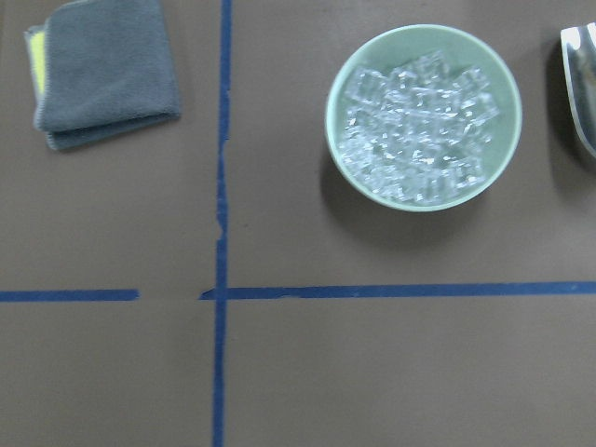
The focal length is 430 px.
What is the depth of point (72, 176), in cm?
38.7
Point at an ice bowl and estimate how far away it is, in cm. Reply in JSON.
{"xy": [332, 116], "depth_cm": 31.8}
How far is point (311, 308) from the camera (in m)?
0.357
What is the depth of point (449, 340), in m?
0.345
